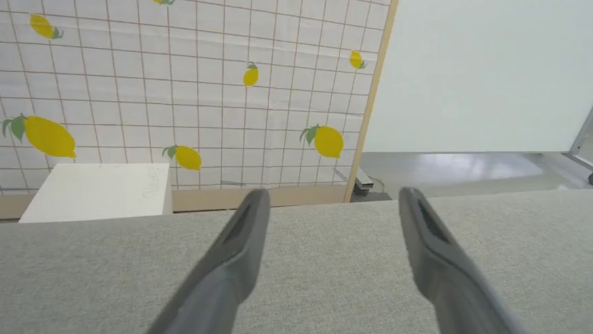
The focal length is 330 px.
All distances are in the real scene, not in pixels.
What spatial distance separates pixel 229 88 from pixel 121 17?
23.1cm

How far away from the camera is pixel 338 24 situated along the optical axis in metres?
0.726

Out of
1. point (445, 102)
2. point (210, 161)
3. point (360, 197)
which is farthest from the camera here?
point (445, 102)

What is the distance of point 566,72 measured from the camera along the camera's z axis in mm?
1198

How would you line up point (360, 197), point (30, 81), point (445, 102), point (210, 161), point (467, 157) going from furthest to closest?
point (467, 157) > point (445, 102) > point (360, 197) > point (210, 161) > point (30, 81)

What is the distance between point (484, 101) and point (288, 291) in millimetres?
1204

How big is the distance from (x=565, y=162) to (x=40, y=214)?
199.9 cm

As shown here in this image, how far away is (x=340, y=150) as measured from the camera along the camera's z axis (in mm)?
890

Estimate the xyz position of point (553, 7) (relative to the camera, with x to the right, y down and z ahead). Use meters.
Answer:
(0.858, -0.537, 1.040)

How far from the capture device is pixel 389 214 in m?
0.347

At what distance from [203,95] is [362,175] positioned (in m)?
0.508

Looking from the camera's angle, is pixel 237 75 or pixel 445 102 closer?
pixel 237 75

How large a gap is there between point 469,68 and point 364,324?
1105mm

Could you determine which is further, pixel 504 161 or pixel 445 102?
pixel 504 161

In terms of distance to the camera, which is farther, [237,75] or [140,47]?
[237,75]

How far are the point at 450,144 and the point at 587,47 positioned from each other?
2.090 feet

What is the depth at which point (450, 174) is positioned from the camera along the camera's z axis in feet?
4.138

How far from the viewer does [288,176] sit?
89.2cm

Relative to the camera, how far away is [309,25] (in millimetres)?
713

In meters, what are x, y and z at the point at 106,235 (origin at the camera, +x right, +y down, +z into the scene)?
(-0.154, 0.056, 0.278)

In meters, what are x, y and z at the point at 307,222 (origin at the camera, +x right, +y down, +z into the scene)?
(0.010, 0.053, 0.319)

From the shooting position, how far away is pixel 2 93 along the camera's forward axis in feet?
2.112

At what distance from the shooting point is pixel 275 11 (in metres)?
0.685
